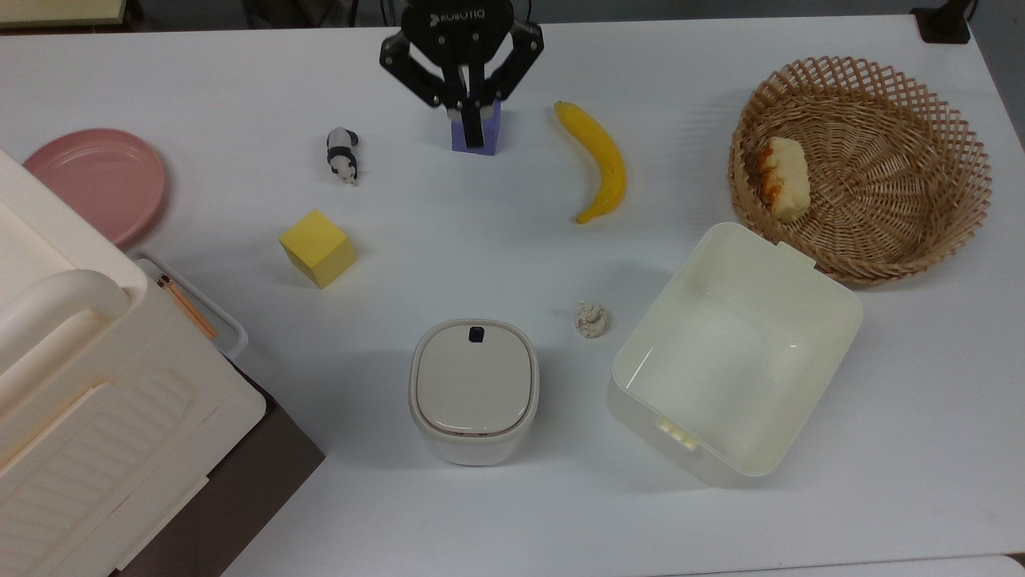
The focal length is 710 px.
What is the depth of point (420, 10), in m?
0.49
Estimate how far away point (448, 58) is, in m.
0.54
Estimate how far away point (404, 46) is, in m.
0.54
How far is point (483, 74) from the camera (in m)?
0.55
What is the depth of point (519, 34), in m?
0.54
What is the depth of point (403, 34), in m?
0.53
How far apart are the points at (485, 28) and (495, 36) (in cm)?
1.0
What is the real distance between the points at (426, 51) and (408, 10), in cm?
3.3
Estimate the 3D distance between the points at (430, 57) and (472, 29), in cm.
4.1
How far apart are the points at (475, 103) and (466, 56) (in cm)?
4.1
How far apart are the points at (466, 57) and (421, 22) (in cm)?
4.2
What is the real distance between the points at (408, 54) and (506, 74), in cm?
7.6
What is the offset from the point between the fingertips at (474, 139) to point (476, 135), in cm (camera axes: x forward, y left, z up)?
-1.6, -0.3, 0.0
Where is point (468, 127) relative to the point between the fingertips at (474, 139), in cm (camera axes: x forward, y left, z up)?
-2.1, 0.3, 0.5
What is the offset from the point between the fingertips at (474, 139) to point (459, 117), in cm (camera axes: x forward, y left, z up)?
-2.4, 1.1, 1.3
